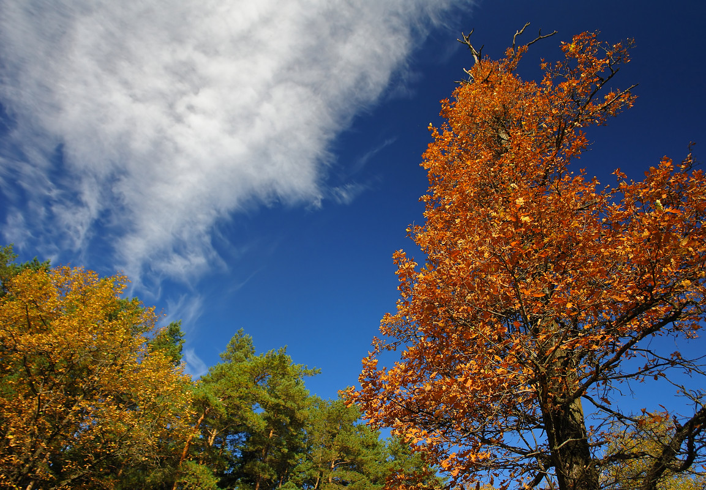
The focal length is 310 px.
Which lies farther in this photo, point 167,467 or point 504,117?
point 167,467

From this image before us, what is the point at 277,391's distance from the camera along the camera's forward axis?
64.1 feet

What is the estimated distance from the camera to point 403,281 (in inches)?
189

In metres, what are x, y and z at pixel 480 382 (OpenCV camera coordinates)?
(1.31, 1.41, 3.22)

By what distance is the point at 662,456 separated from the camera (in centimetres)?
276

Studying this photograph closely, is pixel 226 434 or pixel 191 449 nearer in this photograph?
pixel 191 449

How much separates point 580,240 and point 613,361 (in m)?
1.55

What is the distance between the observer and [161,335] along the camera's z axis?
20047mm

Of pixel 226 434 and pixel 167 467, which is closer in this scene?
pixel 167 467

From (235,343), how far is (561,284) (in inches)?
1364

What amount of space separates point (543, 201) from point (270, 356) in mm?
20961

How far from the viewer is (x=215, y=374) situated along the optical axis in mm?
22531

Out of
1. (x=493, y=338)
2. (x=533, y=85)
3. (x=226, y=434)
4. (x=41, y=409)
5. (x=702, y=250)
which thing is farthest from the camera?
(x=226, y=434)

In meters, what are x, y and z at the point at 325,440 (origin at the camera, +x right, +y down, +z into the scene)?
(-1.93, 13.71, 22.00)

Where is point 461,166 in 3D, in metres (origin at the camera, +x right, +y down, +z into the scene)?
(1.98, -1.43, 5.74)

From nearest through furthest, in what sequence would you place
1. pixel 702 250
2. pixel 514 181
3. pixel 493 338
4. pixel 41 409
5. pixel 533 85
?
pixel 702 250 → pixel 493 338 → pixel 514 181 → pixel 533 85 → pixel 41 409

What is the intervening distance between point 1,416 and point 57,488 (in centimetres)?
311

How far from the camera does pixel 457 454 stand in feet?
11.3

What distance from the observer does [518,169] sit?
5199 mm

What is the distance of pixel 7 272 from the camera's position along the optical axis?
21.2 meters

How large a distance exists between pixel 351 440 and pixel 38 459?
15.8 meters

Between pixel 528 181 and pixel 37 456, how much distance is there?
16752 millimetres

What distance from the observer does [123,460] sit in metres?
14.0
